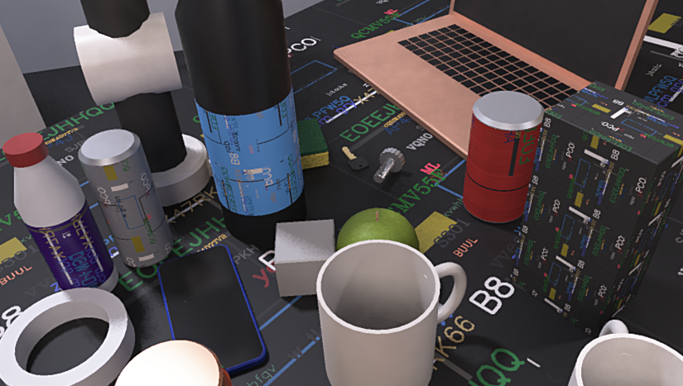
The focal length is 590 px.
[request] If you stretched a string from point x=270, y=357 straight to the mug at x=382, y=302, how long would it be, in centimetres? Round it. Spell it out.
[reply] Eleven centimetres
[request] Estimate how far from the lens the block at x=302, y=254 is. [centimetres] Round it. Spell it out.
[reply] Fifty-two centimetres
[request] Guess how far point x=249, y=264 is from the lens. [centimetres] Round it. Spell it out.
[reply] Fifty-eight centimetres
